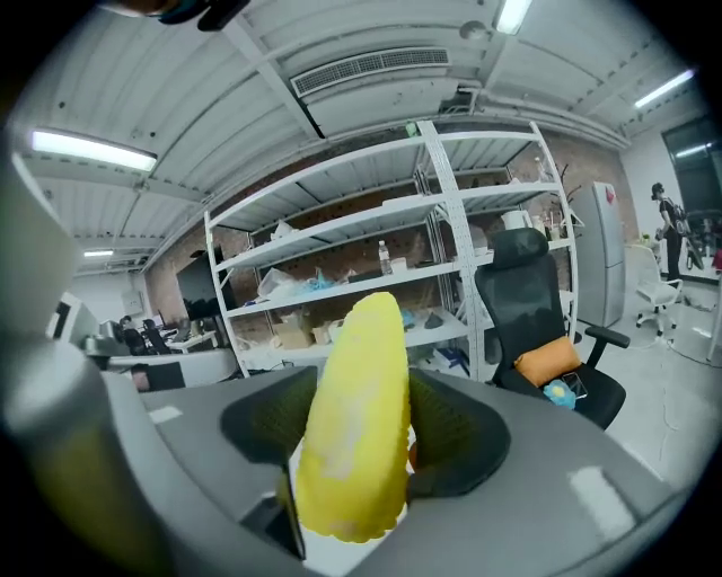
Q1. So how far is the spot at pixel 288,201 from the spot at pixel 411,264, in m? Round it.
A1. Approximately 1.2m.

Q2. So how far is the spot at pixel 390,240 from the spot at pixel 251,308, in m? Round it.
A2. Approximately 1.3m.

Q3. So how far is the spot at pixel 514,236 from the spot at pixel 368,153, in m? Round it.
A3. Approximately 0.9m.

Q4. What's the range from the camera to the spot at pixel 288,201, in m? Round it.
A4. Approximately 1.3m.

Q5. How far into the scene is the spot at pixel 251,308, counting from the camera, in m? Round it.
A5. Approximately 1.2m.

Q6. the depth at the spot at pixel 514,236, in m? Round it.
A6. Approximately 0.6m.

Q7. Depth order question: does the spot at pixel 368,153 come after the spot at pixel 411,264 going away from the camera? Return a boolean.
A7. False

